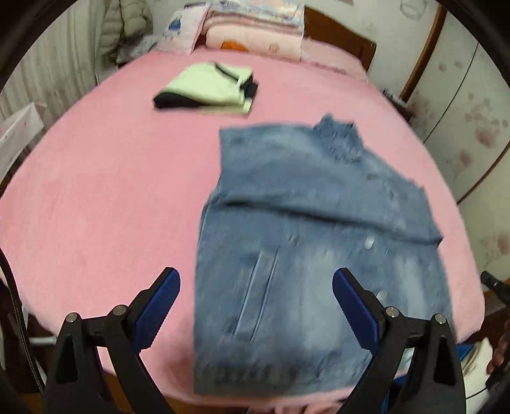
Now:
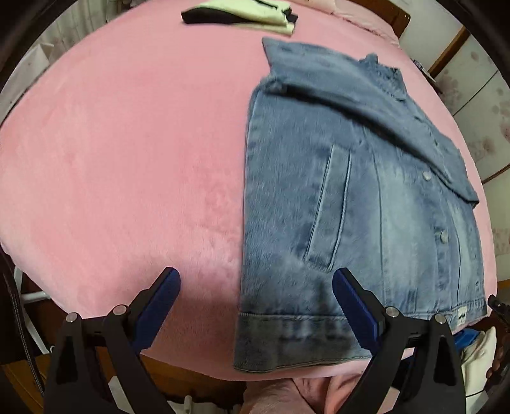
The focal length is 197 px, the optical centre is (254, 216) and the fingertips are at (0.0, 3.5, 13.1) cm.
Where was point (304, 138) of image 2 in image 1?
[237, 249]
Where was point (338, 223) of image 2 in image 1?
[258, 311]
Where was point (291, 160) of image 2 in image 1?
[223, 274]
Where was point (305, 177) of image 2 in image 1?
[233, 284]
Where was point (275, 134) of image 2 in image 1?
[215, 252]
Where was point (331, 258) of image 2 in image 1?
[253, 334]
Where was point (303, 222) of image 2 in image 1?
[231, 314]
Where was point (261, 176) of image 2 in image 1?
[202, 290]
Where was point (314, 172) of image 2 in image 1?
[241, 279]
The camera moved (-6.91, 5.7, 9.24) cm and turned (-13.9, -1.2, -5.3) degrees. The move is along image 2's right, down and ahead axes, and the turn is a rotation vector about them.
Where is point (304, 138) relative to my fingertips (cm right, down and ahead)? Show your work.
In image 1: (237, 249)
Lens distortion: too large to triangulate
Depth ≈ 18.1 cm
Right of the camera ≈ 5.0 cm
Down from the camera ≈ -7.7 cm
Offset = (right, down, depth) - fingertips = (5.0, -7.7, 18.1) - (0.0, 3.5, 13.1) = (5.0, -11.2, 5.0) cm
Between the fingers? no
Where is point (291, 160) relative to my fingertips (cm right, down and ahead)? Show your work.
In image 1: (223, 274)
Lens distortion: small
With the camera's turn undone = (223, 274) rotated by (13.9, 1.2, 5.3) degrees = (225, 222)
Parallax in x = 225 - 291 = -66 px
Pixels from centre = 225 - 254 = -29 px
Depth = (focal length * move right - pixels from centre * move ahead) / parallax = (197 * (-6.91) - (-29) * 9.24) / (-66) = (-1361.27 - (-267.96)) / (-66) = -1093.31 / (-66) = 16.6 cm
Right of the camera ≈ 3.2 cm
Down from the camera ≈ -4.9 cm
Offset = (right, down, depth) - fingertips = (3.2, -4.9, 16.6) - (0.0, 3.5, 13.1) = (3.2, -8.4, 3.5) cm
Between the fingers? no
